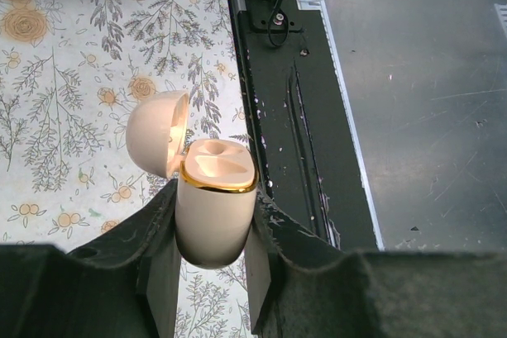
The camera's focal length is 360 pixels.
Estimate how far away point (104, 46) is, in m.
0.39
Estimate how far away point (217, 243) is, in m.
0.10
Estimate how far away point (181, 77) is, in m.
0.41
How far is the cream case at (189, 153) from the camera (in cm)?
10.3
